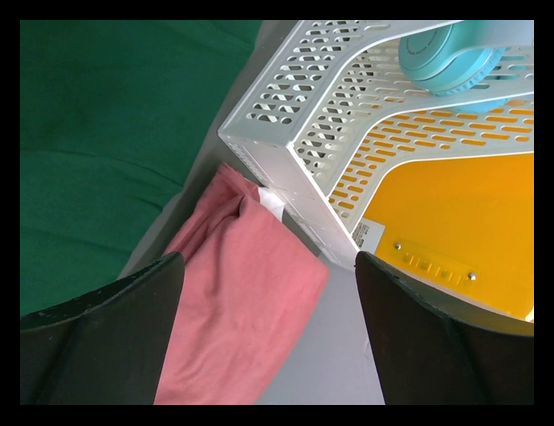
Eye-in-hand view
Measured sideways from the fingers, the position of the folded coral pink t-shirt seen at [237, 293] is 3.3 centimetres to the left.
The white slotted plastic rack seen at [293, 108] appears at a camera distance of 26.4 centimetres.
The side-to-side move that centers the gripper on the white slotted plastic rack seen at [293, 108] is 1.8 centimetres to the right.
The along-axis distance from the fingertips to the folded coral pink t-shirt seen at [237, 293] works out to 5.4 centimetres.
